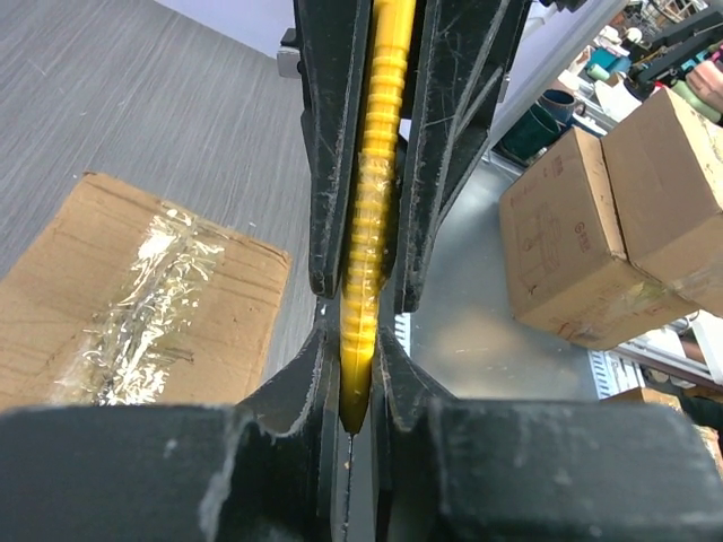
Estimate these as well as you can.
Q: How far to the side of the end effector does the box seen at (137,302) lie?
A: left 130 mm
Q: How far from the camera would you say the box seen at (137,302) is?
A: around 262 mm
